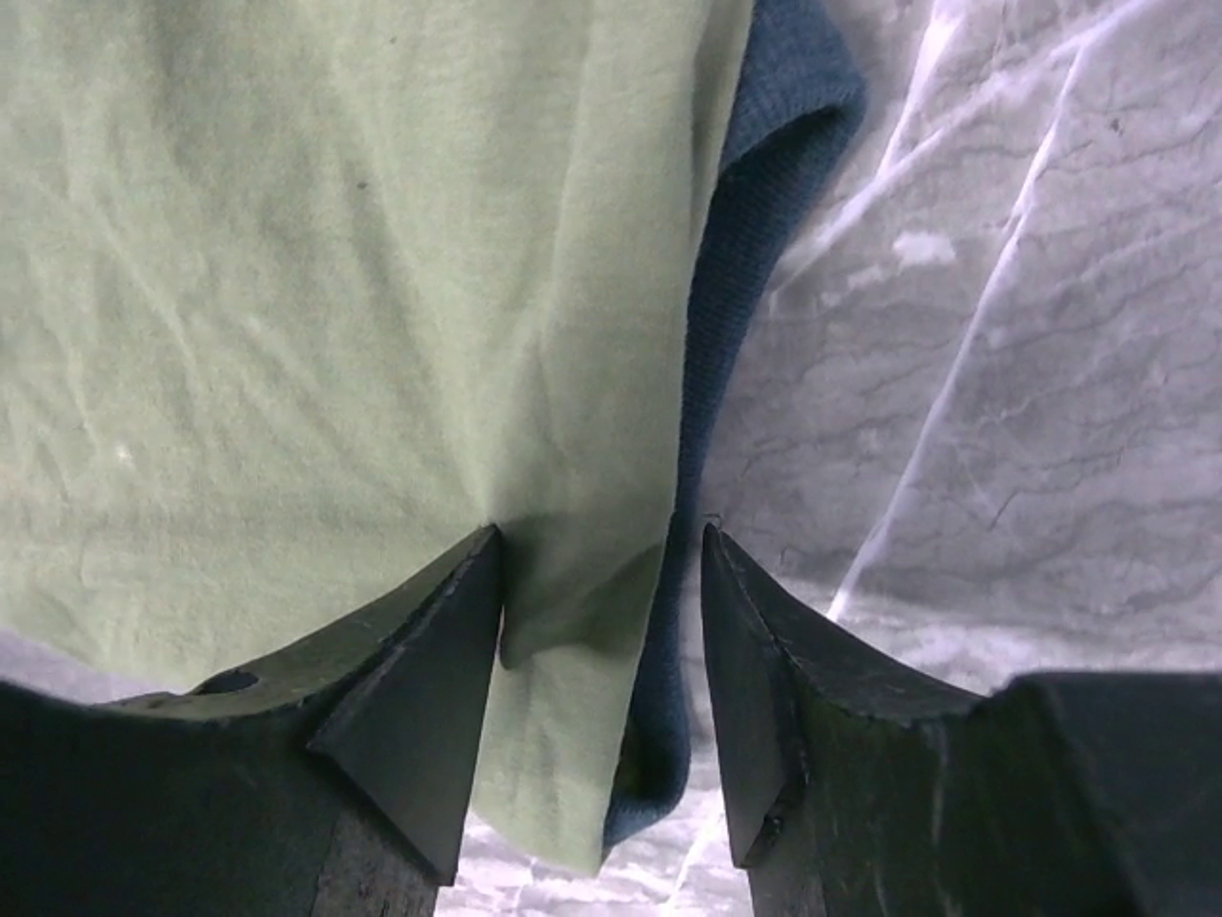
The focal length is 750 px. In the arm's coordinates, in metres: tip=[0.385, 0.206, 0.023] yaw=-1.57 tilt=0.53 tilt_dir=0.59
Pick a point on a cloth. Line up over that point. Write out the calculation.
Cloth: at (350, 262)
Going straight down, the gripper lands at: (599, 547)
Gap right in the picture ~ -0.058 m
Gap up in the picture ~ 0.051 m
Picture right, in the arm's axes = (cos(yaw), sin(yaw)) = (cos(-1.57), sin(-1.57)) = (0.001, -1.000)
Picture up, in the arm's axes = (-sin(yaw), cos(yaw)) = (1.000, 0.001)
Move = gap right * picture right + gap up * picture up = -0.058 * (0.001, -1.000) + 0.051 * (1.000, 0.001) = (0.051, 0.058) m
Target = tip + move = (0.385, 0.206) + (0.051, 0.058) = (0.436, 0.264) m
Length of the move = sqrt(0.051**2 + 0.058**2) = 0.077 m
Lined up before moving (within 0.02 m)? 0.077 >= 0.02, so no
